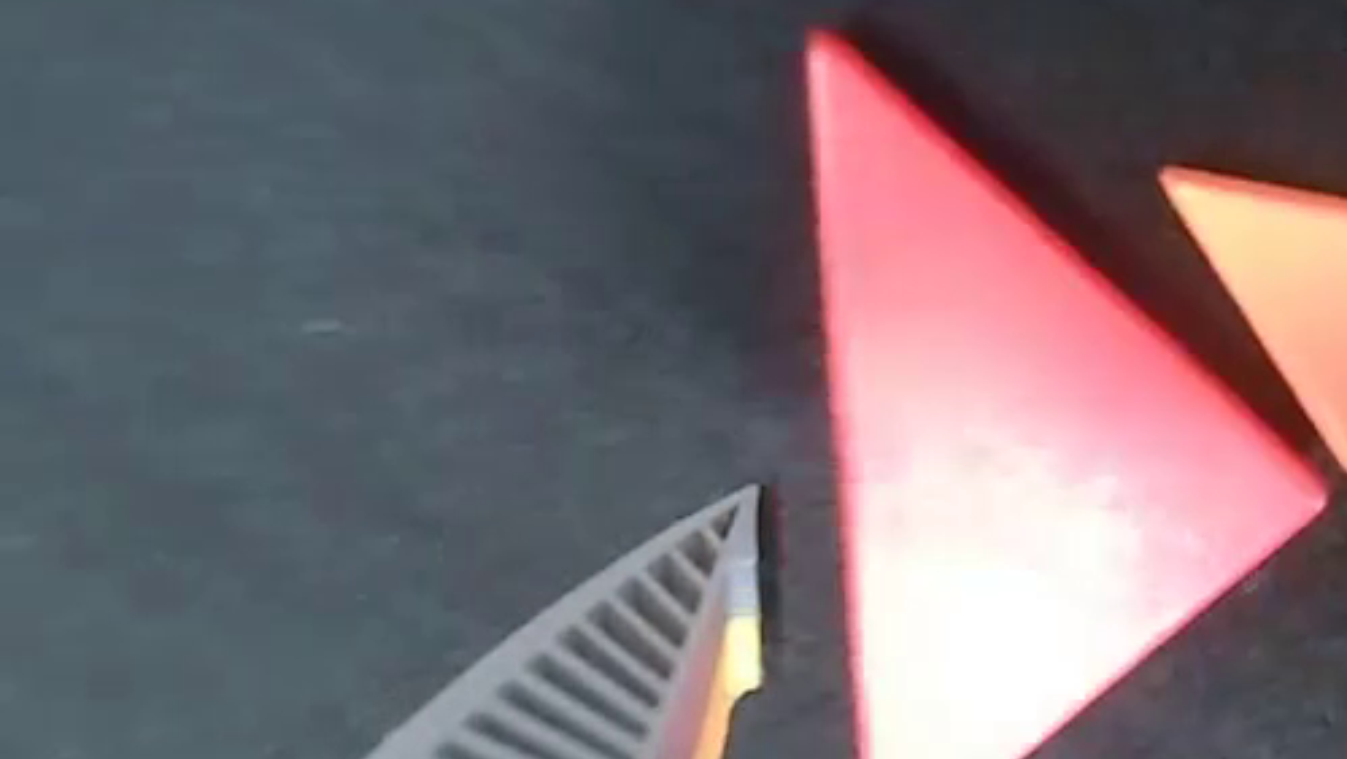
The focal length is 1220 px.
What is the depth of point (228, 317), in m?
0.132
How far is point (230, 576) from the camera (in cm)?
14.4
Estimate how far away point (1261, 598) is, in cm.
13.2
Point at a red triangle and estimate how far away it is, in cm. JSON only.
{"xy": [1000, 490], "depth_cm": 12.8}
